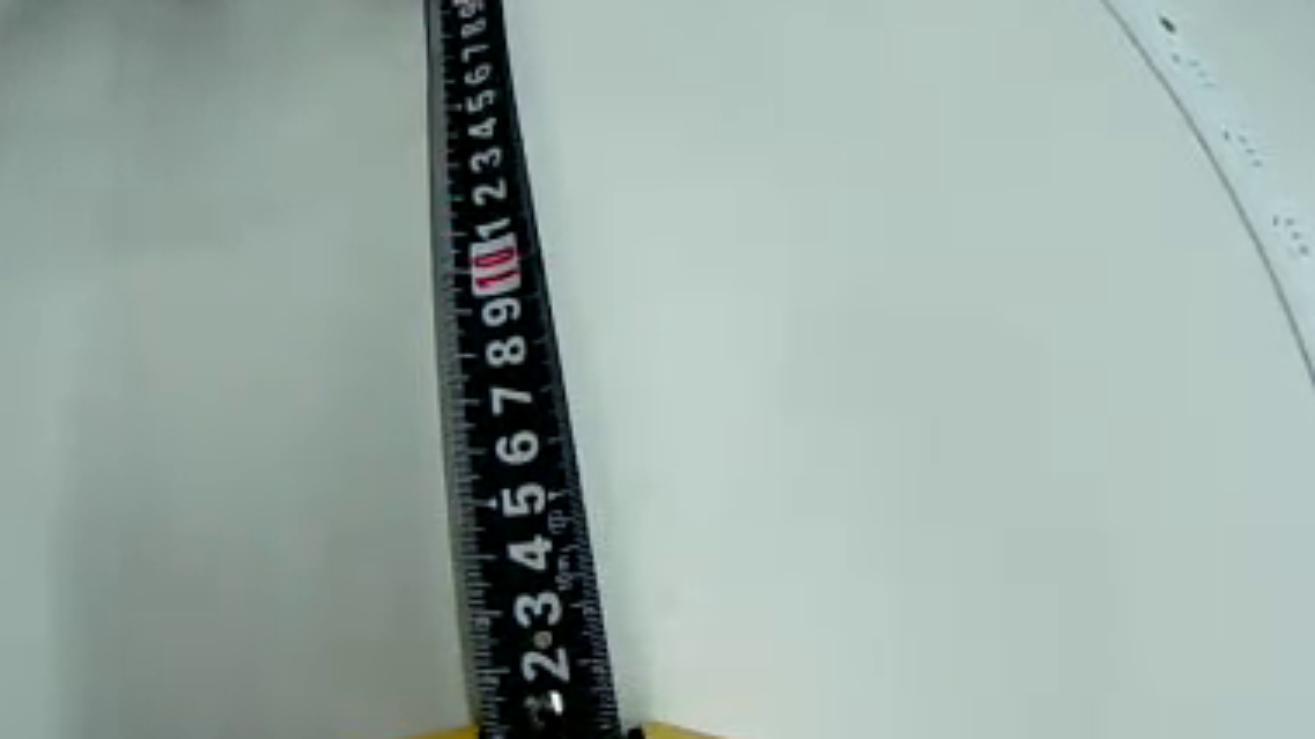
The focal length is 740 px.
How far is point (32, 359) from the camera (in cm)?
15.5
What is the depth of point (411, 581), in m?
0.139
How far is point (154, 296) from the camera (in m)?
0.161
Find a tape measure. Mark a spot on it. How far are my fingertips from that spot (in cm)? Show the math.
Where the fingertips would meet: pixel (586, 722), depth ≈ 12.5 cm
Tape measure: pixel (539, 671), depth ≈ 11.6 cm
Ahead = object depth − fingertip depth = 11.6 − 12.5 = -0.9 cm
Right of the fingertips ≈ -0.8 cm
Down from the fingertips ≈ -1.4 cm
Distance = √(ahead² + right² + down²) = √((-0.9)² + (-0.8)² + (-1.4)²) = 1.8 cm
